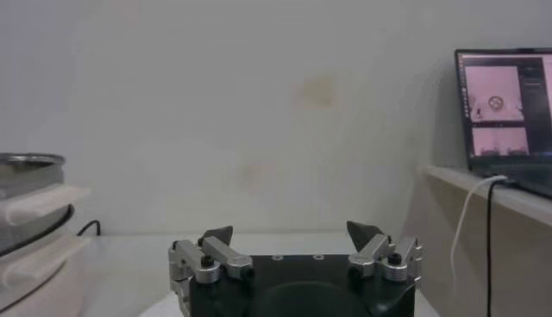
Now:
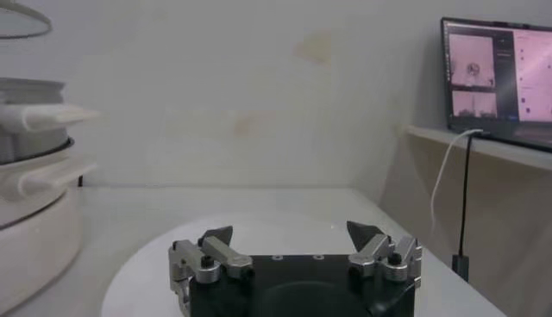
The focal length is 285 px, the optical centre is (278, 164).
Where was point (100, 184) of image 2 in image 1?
[115, 233]
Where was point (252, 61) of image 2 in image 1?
[256, 109]
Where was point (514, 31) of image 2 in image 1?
[543, 57]
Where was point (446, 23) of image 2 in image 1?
[461, 55]
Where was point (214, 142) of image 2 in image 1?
[221, 190]
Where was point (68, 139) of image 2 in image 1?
[68, 210]
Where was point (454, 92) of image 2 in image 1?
[475, 129]
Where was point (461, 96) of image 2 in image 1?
[482, 133]
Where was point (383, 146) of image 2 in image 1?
[399, 187]
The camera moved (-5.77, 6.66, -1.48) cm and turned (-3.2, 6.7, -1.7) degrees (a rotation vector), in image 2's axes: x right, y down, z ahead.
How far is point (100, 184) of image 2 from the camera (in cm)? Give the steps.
Same point in image 1: (115, 233)
Lens distortion: small
Corrected for the turn = (115, 233) rotated by (3.2, -6.7, 1.7) degrees = (68, 215)
Shift in x = 68 - 100 = -32 px
Pixels from centre = 68 - 278 = -210 px
Depth = (focal length × move right - pixels from centre × move ahead) / shift = (285 × (-5.77) - (-210) × (-1.48)) / (-32) = (-1644.45 - 310.8) / (-32) = -1955.25 / (-32) = 61.1 cm
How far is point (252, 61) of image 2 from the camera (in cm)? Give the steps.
Same point in image 1: (256, 109)
Lens distortion: small
Corrected for the turn = (256, 109) rotated by (3.2, -6.7, 1.7) degrees = (223, 90)
Shift in x = 223 - 252 = -29 px
Pixels from centre = 223 - 278 = -55 px
Depth = (focal length × move right - pixels from centre × move ahead) / shift = (285 × (-5.77) - (-55) × (-1.48)) / (-29) = (-1644.45 - 81.4) / (-29) = -1725.85 / (-29) = 59.5 cm
